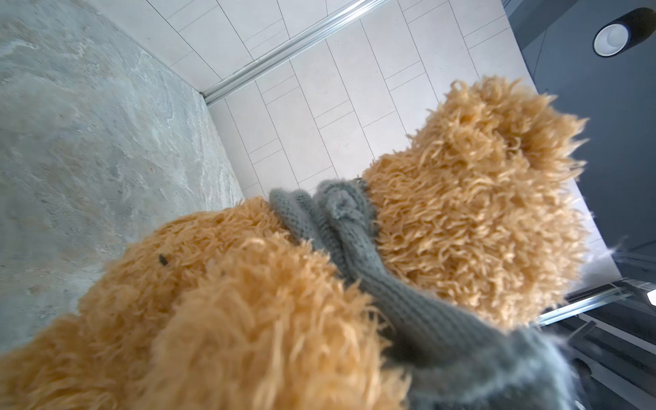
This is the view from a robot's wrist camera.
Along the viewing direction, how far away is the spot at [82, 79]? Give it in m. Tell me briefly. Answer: The estimated depth of the spot at [82, 79] from the camera is 0.342 m.
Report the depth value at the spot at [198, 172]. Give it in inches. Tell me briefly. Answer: The spot at [198, 172] appears at a camera distance of 21.3 in.
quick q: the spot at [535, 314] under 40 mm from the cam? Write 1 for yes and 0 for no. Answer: 0
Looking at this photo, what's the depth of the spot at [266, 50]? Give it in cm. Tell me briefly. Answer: The spot at [266, 50] is at a depth of 73.1 cm.
